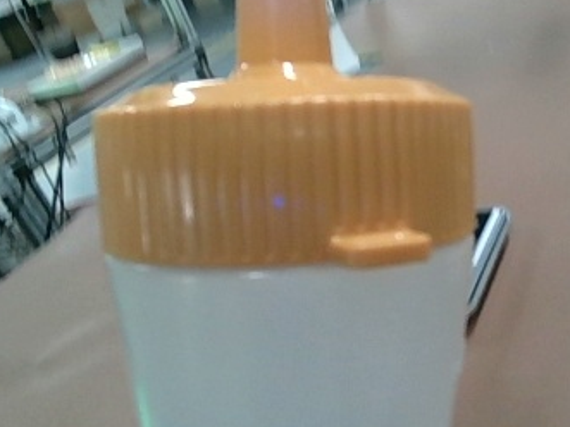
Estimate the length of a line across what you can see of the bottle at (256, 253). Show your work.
Real span ≈ 4.2 cm
Opposite edges: (107, 253), (469, 253)
Span in pixels = 469 - 107 = 362 px
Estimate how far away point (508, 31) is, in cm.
109.3
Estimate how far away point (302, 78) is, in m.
0.07
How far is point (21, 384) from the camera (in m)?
0.60
